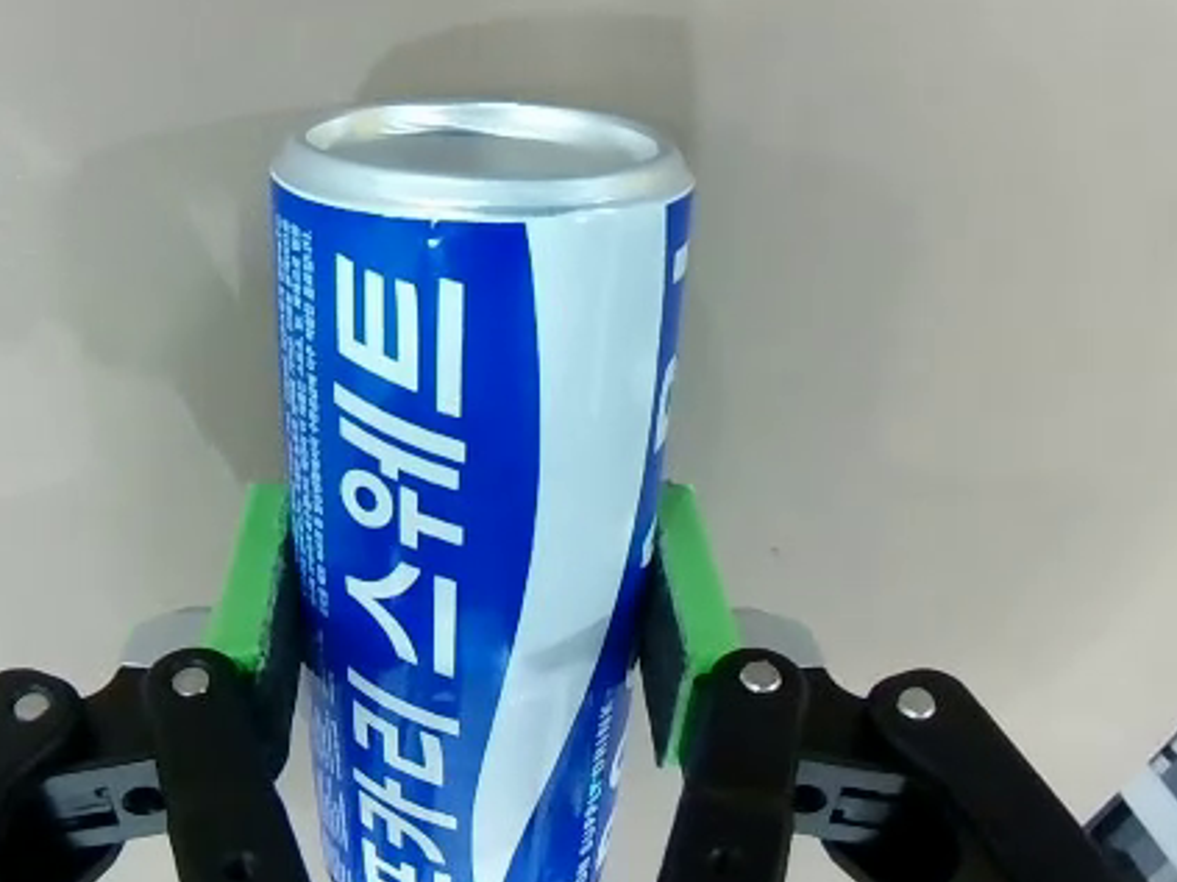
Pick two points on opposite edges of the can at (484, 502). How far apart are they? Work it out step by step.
Physical size ≈ 4.4 cm
Edge pixels: (290, 502), (660, 502)
Size in pixels = 660 - 290 = 370 px
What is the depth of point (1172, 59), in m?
0.158
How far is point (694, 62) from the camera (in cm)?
14.8
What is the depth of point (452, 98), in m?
0.145
